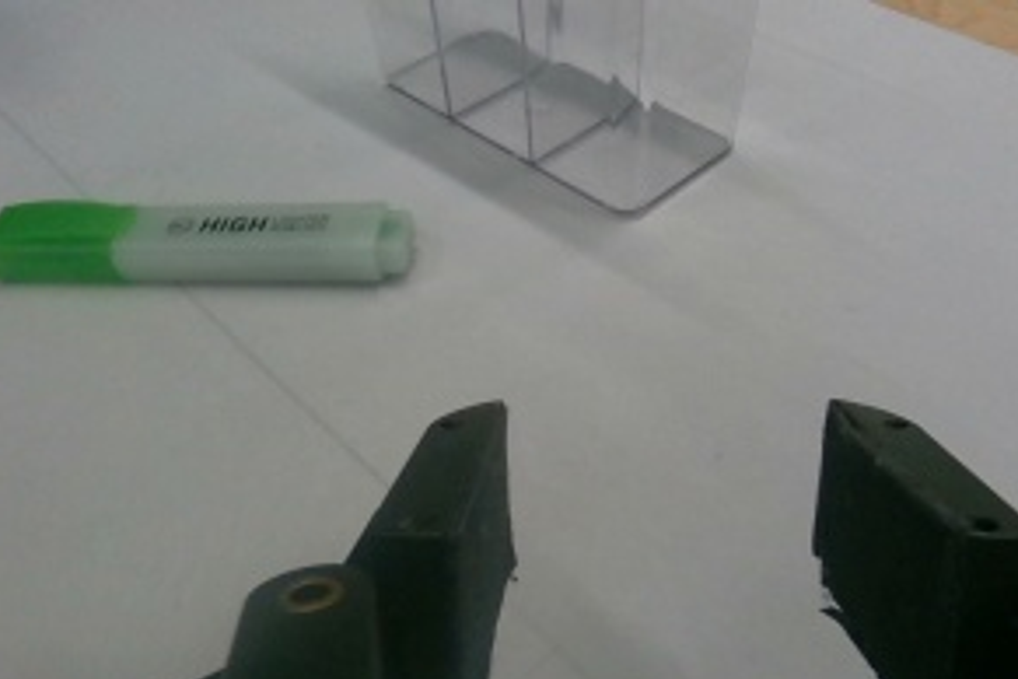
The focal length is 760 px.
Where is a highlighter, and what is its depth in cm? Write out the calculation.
Pixel: (50, 239)
Endpoints: (194, 208), (194, 281)
Apparent size = 281 - 208 = 73 px
Physical size ~ 2.2 cm
Depth = focal length * physical size / apparent size = 760 * 2.2 / 73 = 22.9 cm
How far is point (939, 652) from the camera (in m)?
0.075
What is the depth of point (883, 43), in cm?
30.6
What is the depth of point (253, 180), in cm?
25.2
